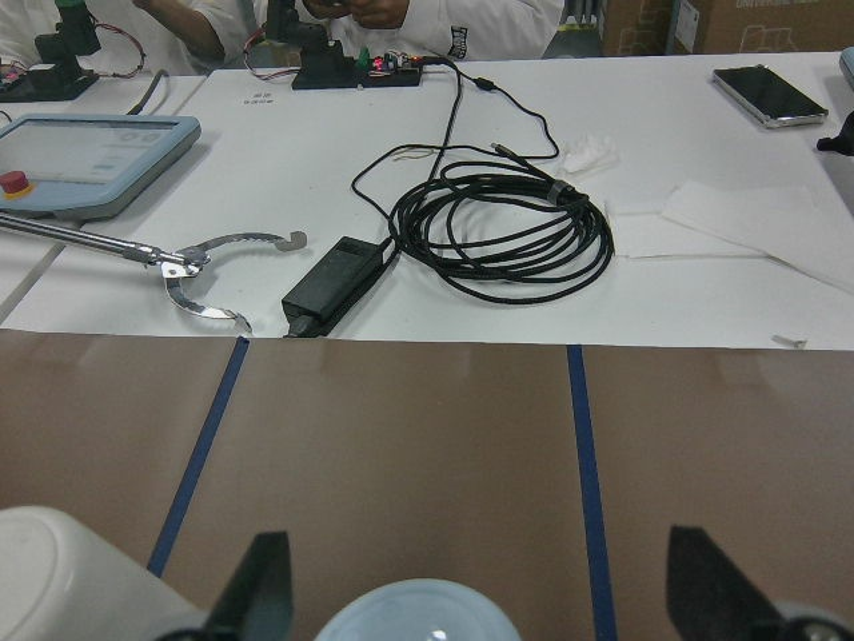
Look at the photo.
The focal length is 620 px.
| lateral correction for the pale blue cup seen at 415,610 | left |
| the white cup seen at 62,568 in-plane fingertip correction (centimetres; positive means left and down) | (11.2, 1.1) |
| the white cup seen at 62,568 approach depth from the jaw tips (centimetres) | 0.7 |
